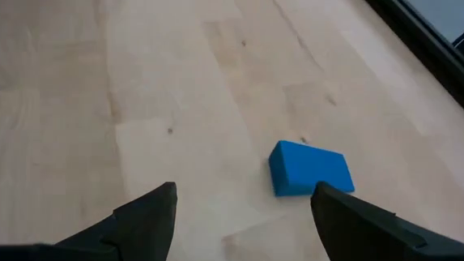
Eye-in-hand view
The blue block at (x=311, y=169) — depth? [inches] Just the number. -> 6.7
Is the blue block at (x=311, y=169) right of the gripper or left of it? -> right
